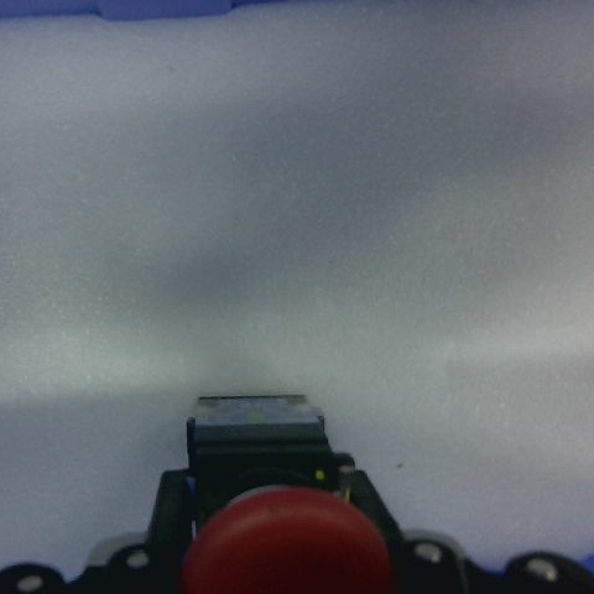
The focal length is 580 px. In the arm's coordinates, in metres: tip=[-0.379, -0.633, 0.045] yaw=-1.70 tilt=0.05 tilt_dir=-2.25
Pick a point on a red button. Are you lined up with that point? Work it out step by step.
Red button: at (286, 541)
Spot straight below the gripper: (251, 449)
Gap right in the picture: about -0.001 m
Gap up in the picture: about 0.017 m (measured in the arm's xy plane; from this camera angle, the point appears below the landing spot)
Picture right, in the arm's axes = (cos(yaw), sin(yaw)) = (cos(-1.70), sin(-1.70)) = (-0.129, -0.992)
Picture up, in the arm's axes = (-sin(yaw), cos(yaw)) = (0.992, -0.129)
Move = gap right * picture right + gap up * picture up = -0.001 * (-0.129, -0.992) + 0.017 * (0.992, -0.129) = (0.017, -0.001) m
Target = tip + move = (-0.379, -0.633) + (0.017, -0.001) = (-0.362, -0.634) m
Distance to move = sqrt(0.017^2 + (-0.001)^2) = 0.017 m
Lined up (within 0.02 m)? 0.017 < 0.02, so yes
